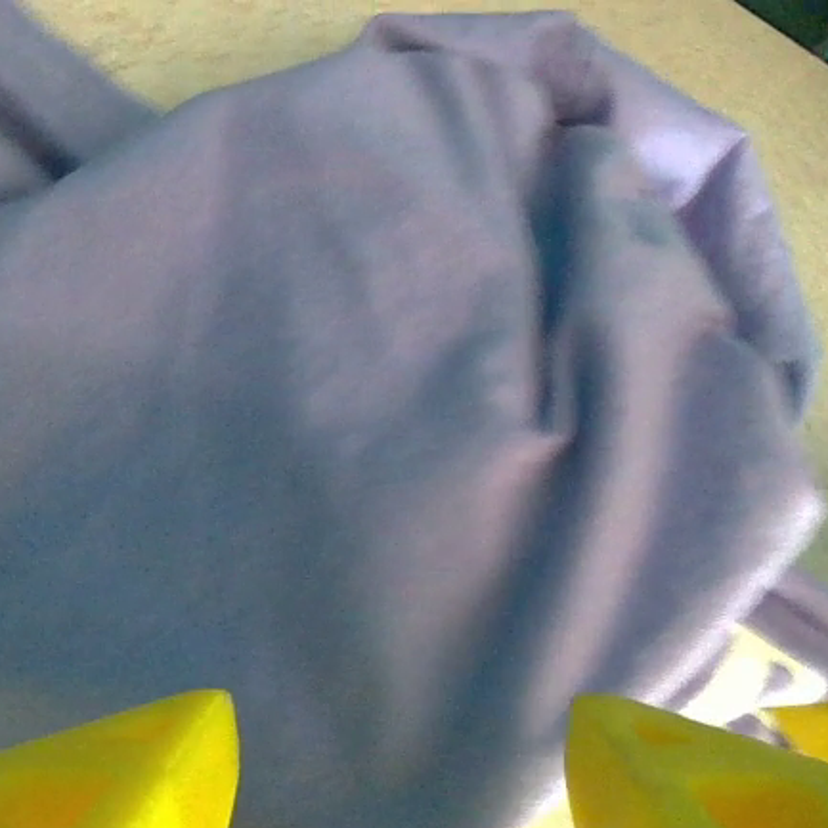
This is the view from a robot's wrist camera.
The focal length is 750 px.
**Where is the purple cloth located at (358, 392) left-right relative to the gripper fingers, and how far?**
Left 1.0 cm.

**Measure how far the purple cloth sits above or below the gripper's centerline in the wrist view.**
Up 1.2 cm.

**How much does the wrist need to advance for the fingertips to be even with the purple cloth?
[a] 8.2 cm [b] 24.5 cm [c] 42.4 cm [d] 14.1 cm**
[a] 8.2 cm

